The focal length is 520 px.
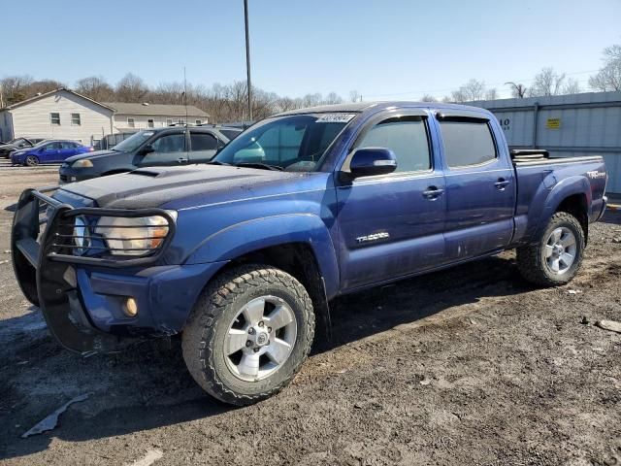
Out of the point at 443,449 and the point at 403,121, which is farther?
the point at 403,121

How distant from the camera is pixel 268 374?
3.27 metres

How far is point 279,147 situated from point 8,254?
5259mm

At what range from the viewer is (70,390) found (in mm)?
3441

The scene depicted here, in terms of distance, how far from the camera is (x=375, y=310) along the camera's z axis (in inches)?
194

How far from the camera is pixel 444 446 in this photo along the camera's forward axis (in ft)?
9.07

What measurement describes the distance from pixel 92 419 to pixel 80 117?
54517 millimetres

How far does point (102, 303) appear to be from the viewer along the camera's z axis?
9.57 feet

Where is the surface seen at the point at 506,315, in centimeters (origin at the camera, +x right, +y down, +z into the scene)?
(180, 75, 476)

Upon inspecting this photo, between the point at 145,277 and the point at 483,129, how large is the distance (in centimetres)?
356

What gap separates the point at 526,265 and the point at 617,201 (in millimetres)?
8123

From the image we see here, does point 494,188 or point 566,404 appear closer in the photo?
point 566,404

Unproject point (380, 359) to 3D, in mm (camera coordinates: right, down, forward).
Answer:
(521, 938, 3836)

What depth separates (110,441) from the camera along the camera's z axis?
2.87 m

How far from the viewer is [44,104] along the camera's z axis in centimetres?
4984

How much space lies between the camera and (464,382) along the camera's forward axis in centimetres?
347

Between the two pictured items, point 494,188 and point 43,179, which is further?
point 43,179

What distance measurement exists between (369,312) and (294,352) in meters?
1.66

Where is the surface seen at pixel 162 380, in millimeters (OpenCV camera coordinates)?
(-1018, 1011, 3561)

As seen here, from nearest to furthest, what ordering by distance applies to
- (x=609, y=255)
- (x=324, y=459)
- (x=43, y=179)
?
(x=324, y=459)
(x=609, y=255)
(x=43, y=179)

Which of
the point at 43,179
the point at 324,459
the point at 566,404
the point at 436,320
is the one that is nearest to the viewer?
the point at 324,459

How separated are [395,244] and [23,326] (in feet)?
10.8

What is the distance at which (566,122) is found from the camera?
13836 millimetres
